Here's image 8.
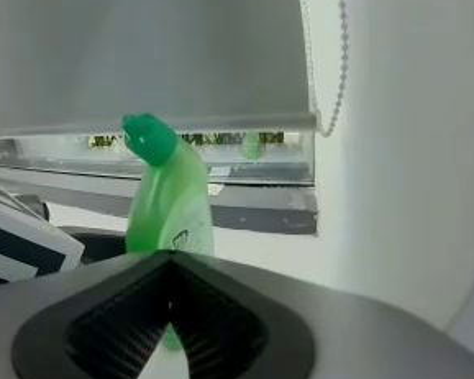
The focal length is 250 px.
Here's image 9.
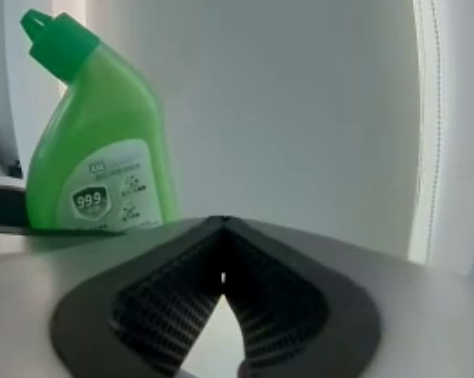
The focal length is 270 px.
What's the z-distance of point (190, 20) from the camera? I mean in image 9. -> approx. 16.1 inches
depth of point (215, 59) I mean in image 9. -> approx. 16.4 inches
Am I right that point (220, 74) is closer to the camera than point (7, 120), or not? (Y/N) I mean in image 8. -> Y
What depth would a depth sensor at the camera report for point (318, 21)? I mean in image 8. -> approx. 6.5 inches
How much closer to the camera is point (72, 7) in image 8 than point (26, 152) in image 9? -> 17.3 inches
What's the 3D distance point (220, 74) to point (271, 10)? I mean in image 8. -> approx. 2.9 inches
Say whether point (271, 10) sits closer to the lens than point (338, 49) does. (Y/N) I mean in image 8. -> N
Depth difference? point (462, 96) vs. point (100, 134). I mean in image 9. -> approx. 3.8 inches
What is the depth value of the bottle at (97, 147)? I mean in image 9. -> approx. 4.8 inches
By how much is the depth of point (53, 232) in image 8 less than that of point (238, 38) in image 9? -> 11.8 inches
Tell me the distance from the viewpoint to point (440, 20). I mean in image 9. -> approx. 8.1 inches
